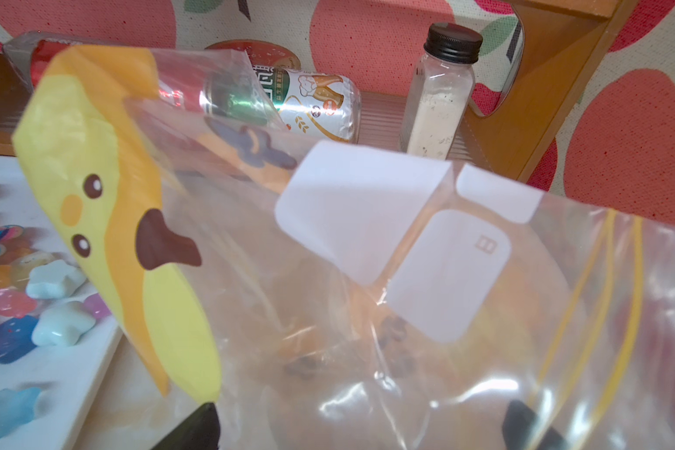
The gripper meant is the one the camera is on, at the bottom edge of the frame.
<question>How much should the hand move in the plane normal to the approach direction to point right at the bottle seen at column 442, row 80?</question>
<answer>Move 2.5 inches to the right and 3.9 inches up.</answer>
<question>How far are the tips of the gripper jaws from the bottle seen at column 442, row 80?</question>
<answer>9.2 inches from the fingertips.</answer>
